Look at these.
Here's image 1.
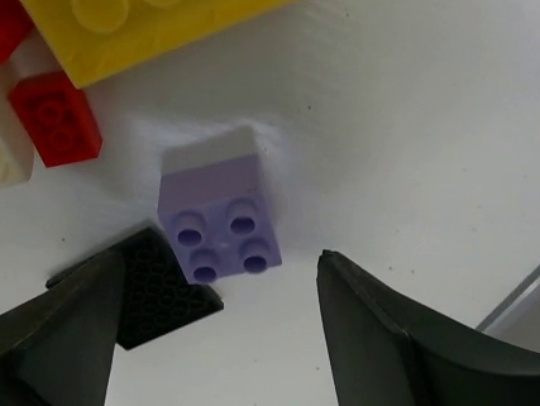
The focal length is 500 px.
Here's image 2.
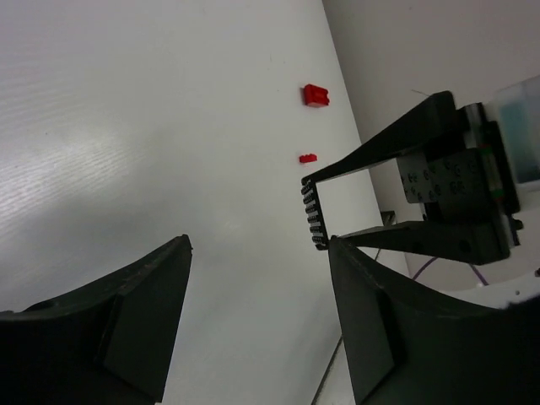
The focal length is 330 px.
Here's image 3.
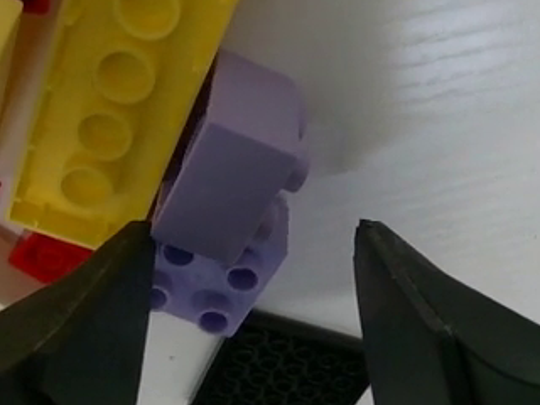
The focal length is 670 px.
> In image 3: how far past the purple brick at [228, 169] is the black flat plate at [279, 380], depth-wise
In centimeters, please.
~7.8 centimeters.
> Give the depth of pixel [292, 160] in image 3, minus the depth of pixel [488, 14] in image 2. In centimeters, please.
-49.1 centimeters.
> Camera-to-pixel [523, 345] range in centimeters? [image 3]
~7.9 centimeters.
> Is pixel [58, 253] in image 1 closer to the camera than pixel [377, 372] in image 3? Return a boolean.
False
